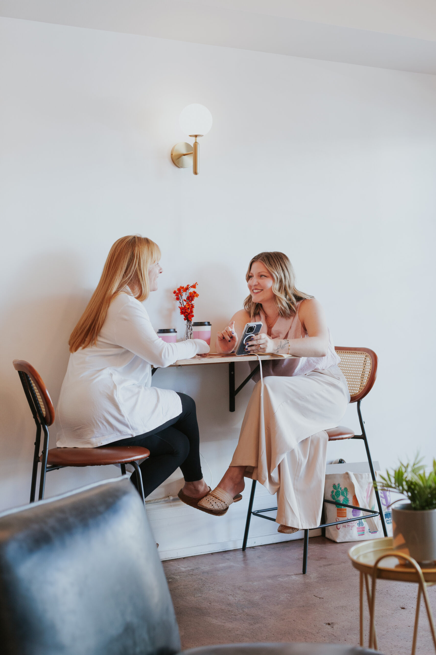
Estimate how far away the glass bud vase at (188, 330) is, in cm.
262.5
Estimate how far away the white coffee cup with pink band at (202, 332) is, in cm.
248.0
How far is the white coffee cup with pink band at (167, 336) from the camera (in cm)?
240.0
